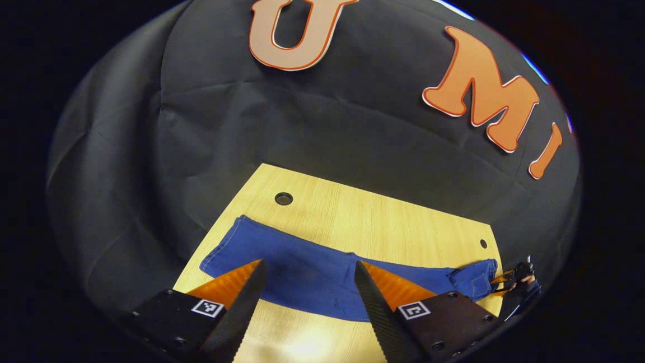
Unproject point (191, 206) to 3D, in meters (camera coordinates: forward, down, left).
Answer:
(0.636, 0.120, 0.582)

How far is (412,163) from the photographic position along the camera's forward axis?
0.479 m

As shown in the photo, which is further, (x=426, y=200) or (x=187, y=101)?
(x=426, y=200)

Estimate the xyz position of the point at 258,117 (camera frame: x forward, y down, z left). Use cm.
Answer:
(51.0, -23.1, 19.9)

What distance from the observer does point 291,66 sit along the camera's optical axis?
0.332 m

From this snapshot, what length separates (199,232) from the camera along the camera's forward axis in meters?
0.714

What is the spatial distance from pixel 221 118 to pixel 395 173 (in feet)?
1.983

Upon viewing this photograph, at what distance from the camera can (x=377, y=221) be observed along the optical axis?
0.532 meters

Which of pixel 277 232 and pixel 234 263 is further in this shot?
pixel 277 232

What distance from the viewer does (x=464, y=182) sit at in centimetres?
44.8

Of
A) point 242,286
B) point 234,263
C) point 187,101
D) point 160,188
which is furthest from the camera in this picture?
point 160,188

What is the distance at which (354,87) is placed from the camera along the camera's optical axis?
1.132ft

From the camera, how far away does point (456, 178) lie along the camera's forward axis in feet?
1.464

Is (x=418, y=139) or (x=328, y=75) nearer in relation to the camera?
(x=328, y=75)

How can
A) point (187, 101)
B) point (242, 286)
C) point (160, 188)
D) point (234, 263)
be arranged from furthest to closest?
1. point (160, 188)
2. point (187, 101)
3. point (234, 263)
4. point (242, 286)

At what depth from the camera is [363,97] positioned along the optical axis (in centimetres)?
36.0

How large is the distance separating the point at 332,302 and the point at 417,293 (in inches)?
12.27

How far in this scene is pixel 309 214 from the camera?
509 millimetres

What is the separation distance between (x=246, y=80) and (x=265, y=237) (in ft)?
1.630

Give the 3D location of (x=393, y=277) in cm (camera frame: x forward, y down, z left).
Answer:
(11.0, 8.1, -5.5)

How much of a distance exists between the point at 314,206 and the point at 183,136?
1.805 feet

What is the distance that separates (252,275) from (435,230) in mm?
637

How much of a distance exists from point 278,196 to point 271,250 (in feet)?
0.673
